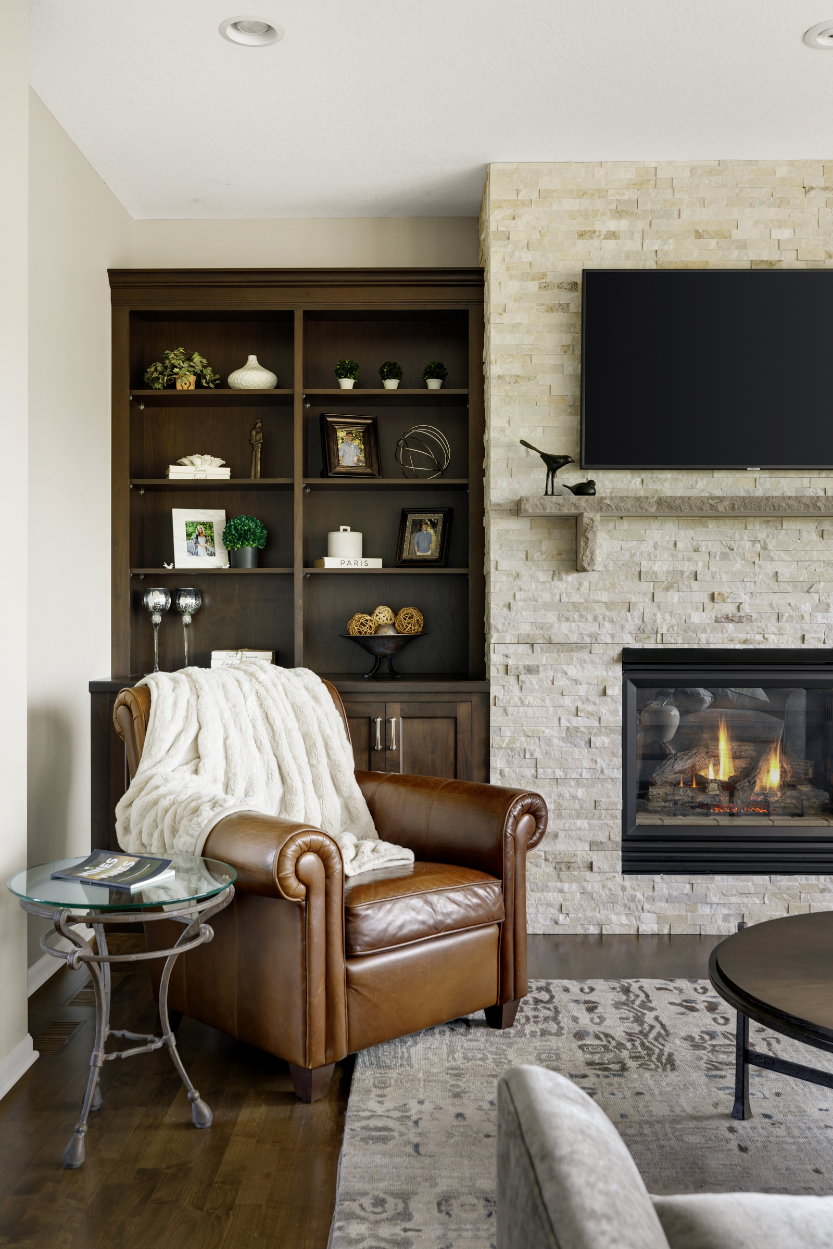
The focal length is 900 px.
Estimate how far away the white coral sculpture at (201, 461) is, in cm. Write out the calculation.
Opposite edges: (177, 460), (225, 461)
Real size ≈ 19.8 cm
Apparent size = √((225 − 177)² + (461 − 460)²) = 48 px
Depth = focal length × real size / apparent size = 900 × 19.8 / 48 = 371.2 cm
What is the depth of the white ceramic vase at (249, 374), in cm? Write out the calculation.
Opposite edges: (227, 378), (277, 378)
Real size ≈ 20.2 cm
Apparent size = 277 − 227 = 50 px
Depth = focal length × real size / apparent size = 900 × 20.2 / 50 = 363.6 cm
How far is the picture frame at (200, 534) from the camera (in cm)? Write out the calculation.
Opposite edges: (200, 509), (200, 568)
Real size ≈ 24.9 cm
Apparent size = 568 − 509 = 59 px
Depth = focal length × real size / apparent size = 900 × 24.9 / 59 = 379.8 cm
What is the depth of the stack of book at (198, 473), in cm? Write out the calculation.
Opposite edges: (166, 472), (230, 472)
Real size ≈ 26.1 cm
Apparent size = 230 − 166 = 64 px
Depth = focal length × real size / apparent size = 900 × 26.1 / 64 = 367.0 cm
